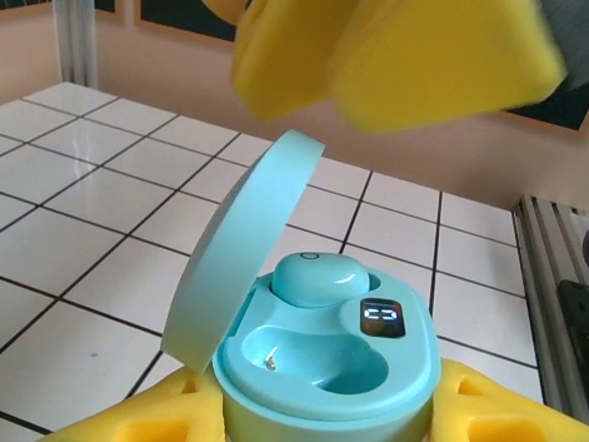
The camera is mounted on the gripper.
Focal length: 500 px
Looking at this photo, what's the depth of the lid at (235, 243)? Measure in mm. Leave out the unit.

74

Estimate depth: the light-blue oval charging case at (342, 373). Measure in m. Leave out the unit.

0.088

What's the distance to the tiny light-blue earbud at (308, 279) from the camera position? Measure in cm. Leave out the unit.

9.9

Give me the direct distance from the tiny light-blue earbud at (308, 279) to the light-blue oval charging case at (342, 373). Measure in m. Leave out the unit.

0.020

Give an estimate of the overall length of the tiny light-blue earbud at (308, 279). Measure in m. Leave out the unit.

0.020

